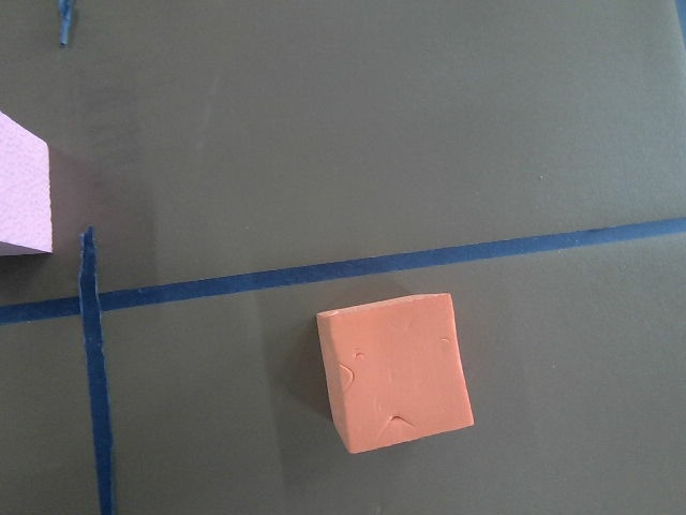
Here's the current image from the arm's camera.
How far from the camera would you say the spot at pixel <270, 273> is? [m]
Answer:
0.277
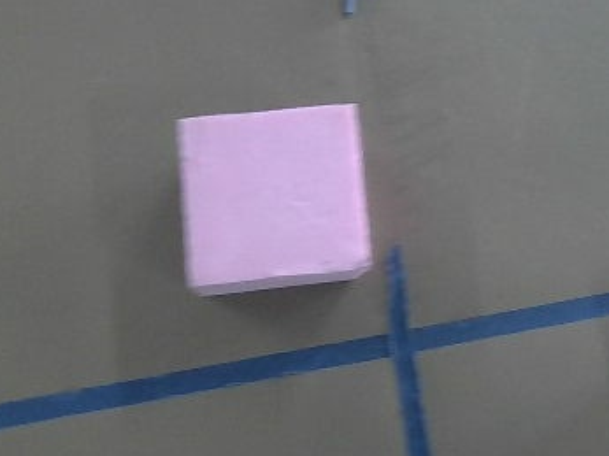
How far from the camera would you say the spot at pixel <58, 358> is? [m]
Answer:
0.321
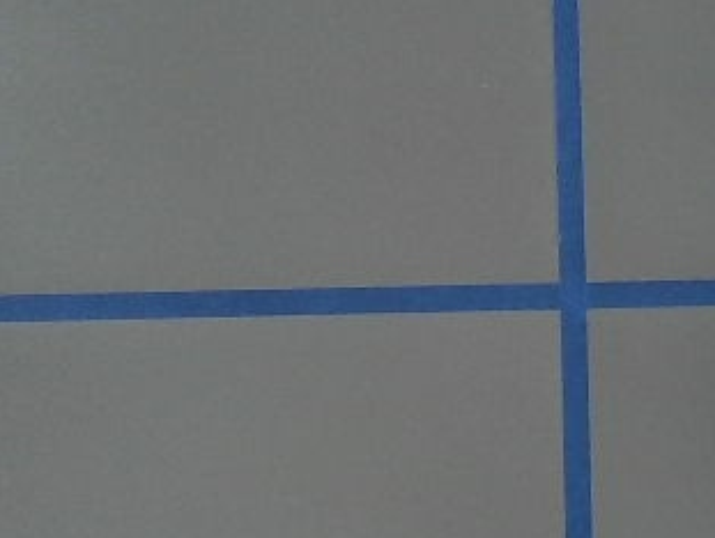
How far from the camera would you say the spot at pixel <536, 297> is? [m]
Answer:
0.398
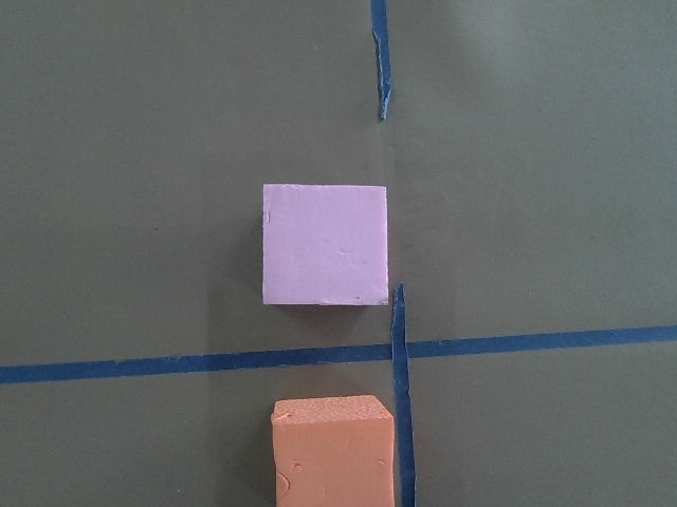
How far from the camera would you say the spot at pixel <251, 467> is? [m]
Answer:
0.286
